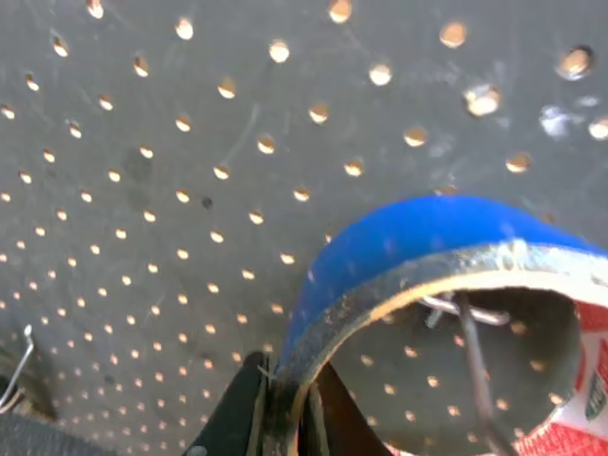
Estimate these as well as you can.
Ranking the point at (525,250) and the point at (31,110) by distance from the camera, which comes out farther?
(A) the point at (525,250) (B) the point at (31,110)
(B)
What's the camera depth reading for the point at (481,103)?
(A) 6.5 cm (B) 10.3 cm (C) 4.1 cm
(B)
What's the 3D distance the point at (223,331) to the point at (31,110)?
(A) 10.8 cm (B) 7.1 cm
(A)
which one is more distant the point at (47,370) or the point at (348,297)
(A) the point at (47,370) (B) the point at (348,297)
(A)
how far between the point at (348,297) and the point at (47,370)
(A) 14.8 cm (B) 8.9 cm (C) 24.5 cm
(C)
Checking: how far is the point at (525,250) from the point at (66,362)?
(A) 91.9 cm (B) 47.4 cm (C) 12.6 cm (D) 24.4 cm
(D)
closest to cam between the point at (223,331) and the point at (66,362)?
(A) the point at (66,362) (B) the point at (223,331)
(B)
